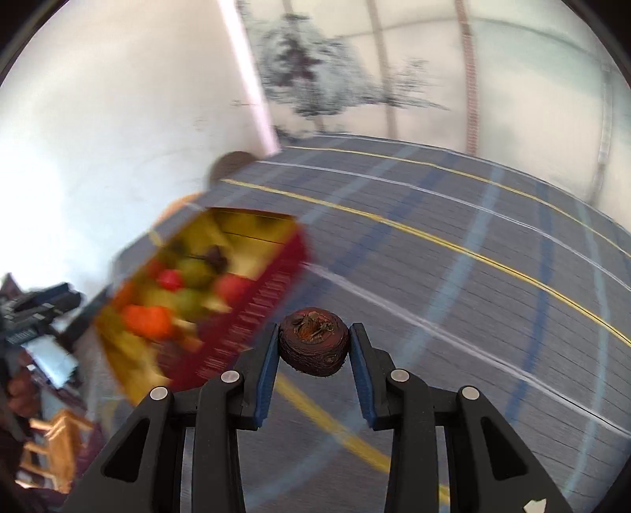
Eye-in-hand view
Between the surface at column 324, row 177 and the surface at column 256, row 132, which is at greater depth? the surface at column 256, row 132
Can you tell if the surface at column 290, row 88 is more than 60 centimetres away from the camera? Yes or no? yes
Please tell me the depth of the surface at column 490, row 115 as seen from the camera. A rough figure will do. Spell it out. fifty-one centimetres
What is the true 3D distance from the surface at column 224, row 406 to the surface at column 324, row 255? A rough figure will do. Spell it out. twenty-two centimetres
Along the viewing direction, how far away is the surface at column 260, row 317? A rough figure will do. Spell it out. twenty-one centimetres
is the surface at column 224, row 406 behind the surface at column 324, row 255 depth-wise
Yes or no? no
